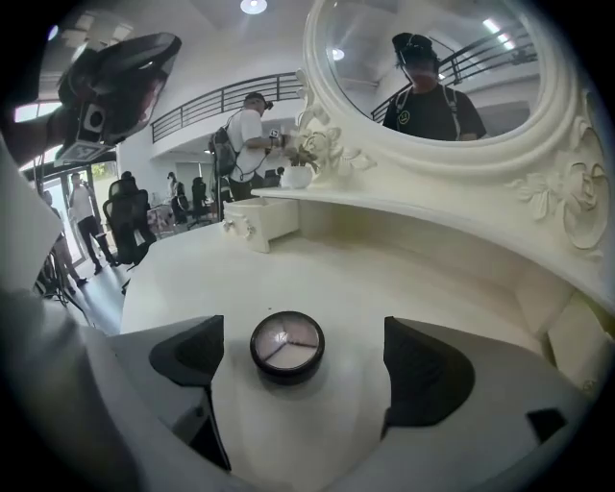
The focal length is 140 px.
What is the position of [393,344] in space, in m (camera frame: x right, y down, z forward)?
(0.046, 0.052, 0.062)

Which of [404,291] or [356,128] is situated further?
[356,128]

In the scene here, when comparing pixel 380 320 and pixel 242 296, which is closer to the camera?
pixel 380 320

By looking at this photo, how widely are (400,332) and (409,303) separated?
85 millimetres

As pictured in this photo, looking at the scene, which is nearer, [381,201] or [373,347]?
[373,347]

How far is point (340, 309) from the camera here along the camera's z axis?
124 millimetres

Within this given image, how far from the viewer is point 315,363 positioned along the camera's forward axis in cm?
7.5

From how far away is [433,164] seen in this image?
16.8cm

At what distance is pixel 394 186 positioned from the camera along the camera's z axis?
0.730ft

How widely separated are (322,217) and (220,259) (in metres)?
0.197

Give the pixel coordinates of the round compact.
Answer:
(286, 347)

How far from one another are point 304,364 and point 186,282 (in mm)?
183

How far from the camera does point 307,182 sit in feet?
0.911

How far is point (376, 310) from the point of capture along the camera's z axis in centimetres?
11.9

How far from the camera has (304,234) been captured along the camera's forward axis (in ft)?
0.947

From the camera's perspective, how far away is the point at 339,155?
0.908 feet

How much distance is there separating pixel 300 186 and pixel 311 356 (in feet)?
0.898

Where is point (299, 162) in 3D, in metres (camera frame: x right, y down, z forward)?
(-0.015, -0.175, 0.281)
